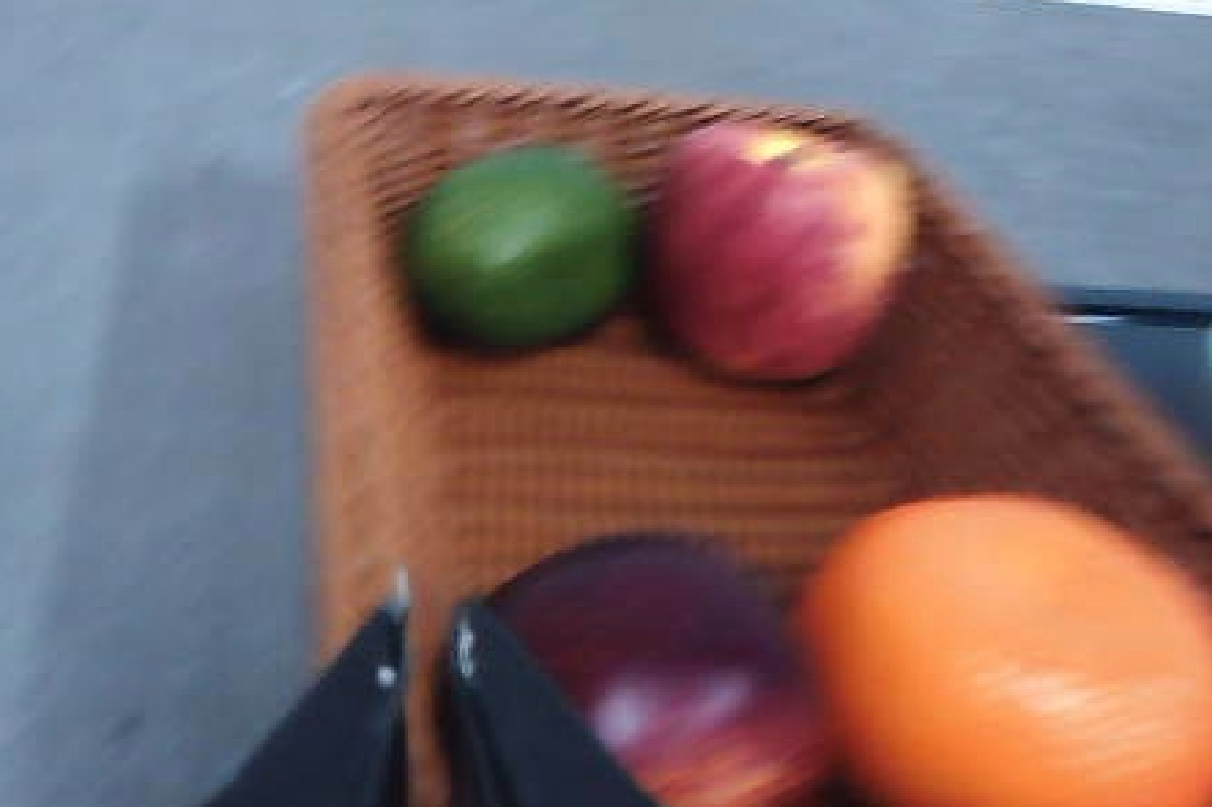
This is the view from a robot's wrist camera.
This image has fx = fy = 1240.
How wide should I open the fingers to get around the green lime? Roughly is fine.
3 inches
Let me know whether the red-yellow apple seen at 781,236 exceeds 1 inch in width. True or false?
true
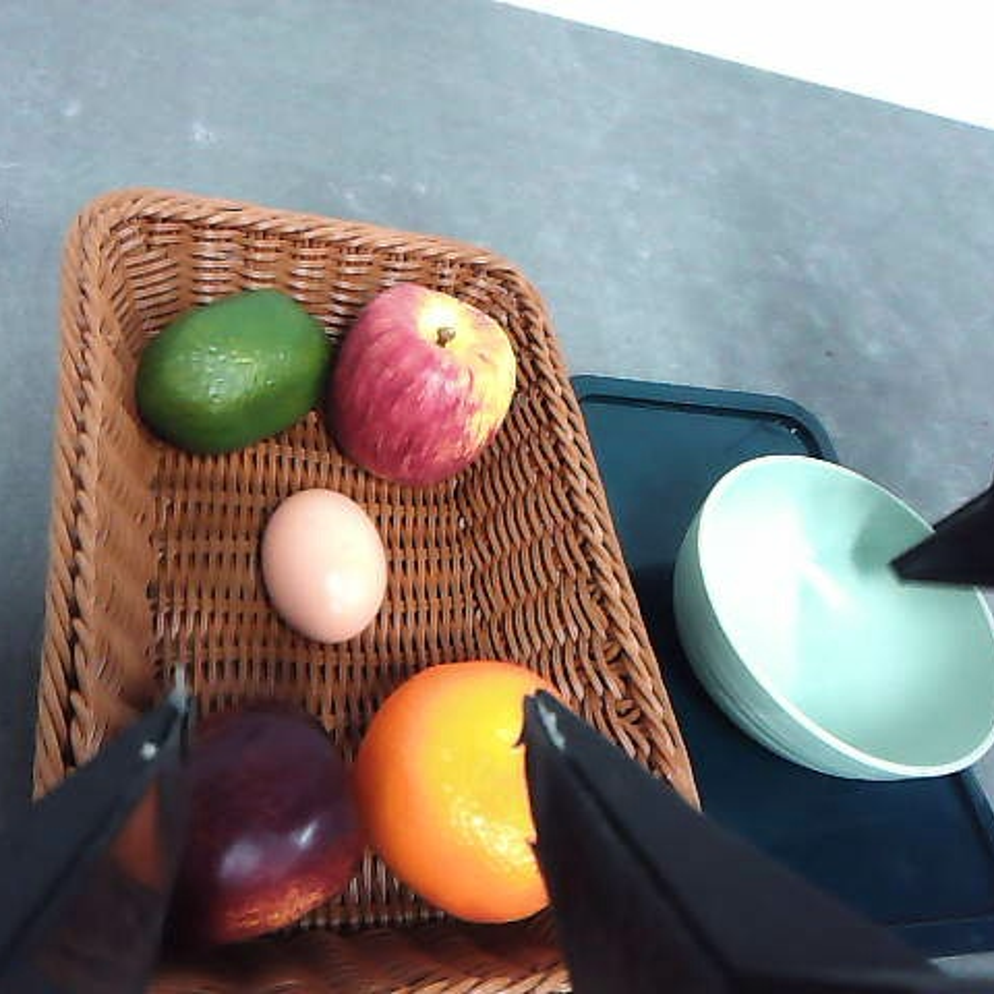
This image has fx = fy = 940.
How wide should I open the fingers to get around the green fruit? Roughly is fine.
2 inches
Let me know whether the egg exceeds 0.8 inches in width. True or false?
true
